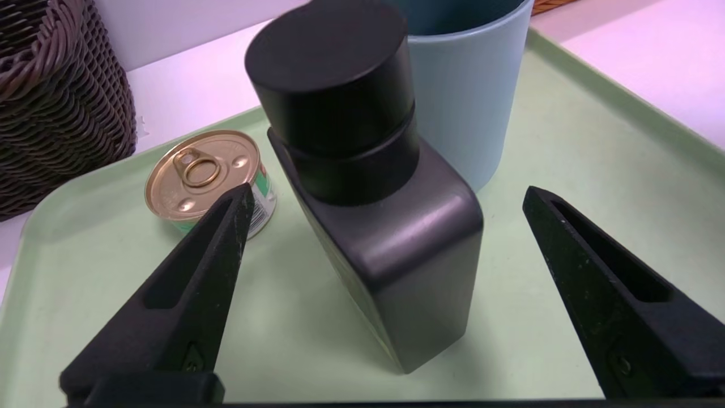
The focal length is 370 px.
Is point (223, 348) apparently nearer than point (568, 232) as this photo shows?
No

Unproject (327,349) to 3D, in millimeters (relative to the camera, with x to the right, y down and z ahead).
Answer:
(-16, 67, 170)

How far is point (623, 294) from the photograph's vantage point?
0.07 m

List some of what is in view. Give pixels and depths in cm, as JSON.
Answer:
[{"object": "black pump bottle", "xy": [391, 244], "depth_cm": 8.2}]

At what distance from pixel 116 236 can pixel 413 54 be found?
22.2 cm

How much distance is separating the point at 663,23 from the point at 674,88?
0.08m

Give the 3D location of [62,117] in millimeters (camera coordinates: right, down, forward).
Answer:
(-180, -54, 217)

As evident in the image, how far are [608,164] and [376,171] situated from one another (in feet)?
0.60

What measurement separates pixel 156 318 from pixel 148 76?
36.8 centimetres

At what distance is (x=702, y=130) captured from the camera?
0.21 m

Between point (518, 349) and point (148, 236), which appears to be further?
point (148, 236)

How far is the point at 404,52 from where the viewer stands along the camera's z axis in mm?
68

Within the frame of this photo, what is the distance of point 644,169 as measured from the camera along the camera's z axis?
0.20 meters

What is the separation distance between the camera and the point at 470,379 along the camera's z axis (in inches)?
5.98

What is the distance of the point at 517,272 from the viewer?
17.6cm

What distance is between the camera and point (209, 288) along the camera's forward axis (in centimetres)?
8.6

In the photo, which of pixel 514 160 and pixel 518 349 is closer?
pixel 518 349

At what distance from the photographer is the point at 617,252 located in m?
0.09
